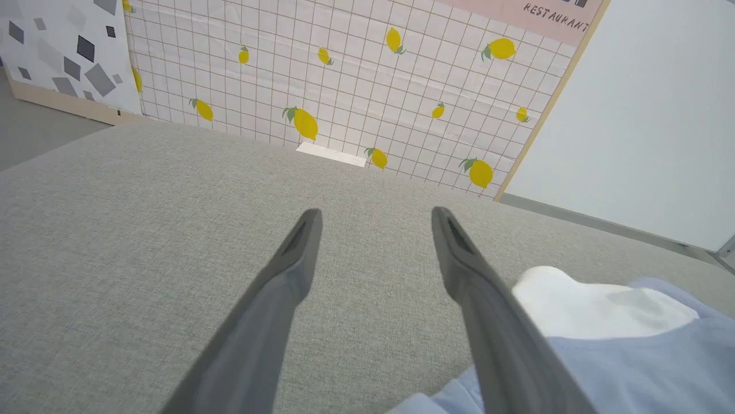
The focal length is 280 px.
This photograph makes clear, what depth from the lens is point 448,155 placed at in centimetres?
88.3

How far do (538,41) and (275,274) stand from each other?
883mm

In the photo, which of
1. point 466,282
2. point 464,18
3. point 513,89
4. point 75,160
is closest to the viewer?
point 466,282

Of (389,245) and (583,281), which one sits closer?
(389,245)

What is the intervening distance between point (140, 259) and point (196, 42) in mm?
833

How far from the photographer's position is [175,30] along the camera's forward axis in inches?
30.54

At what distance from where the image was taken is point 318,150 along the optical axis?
2.934 ft

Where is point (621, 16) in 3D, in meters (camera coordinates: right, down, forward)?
(0.755, -0.531, 0.781)

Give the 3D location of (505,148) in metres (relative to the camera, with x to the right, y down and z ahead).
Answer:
(0.427, -0.145, 0.851)

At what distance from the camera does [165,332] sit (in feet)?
0.532

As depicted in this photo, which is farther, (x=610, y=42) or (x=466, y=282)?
(x=610, y=42)

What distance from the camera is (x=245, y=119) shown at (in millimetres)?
900

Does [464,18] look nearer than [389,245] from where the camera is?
No

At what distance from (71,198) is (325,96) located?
0.684 metres

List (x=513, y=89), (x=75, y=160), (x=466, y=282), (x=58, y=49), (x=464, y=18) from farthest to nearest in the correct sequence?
(x=58, y=49) → (x=513, y=89) → (x=464, y=18) → (x=75, y=160) → (x=466, y=282)

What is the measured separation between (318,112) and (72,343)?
0.791 metres

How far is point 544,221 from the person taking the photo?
0.406 metres

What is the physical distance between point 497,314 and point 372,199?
26.9 cm

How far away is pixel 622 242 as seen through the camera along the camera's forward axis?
0.412 metres

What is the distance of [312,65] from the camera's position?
791 millimetres

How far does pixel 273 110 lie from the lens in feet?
2.868

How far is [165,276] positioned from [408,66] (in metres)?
0.752

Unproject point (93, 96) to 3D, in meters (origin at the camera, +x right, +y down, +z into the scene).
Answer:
(-0.929, -0.339, 0.911)
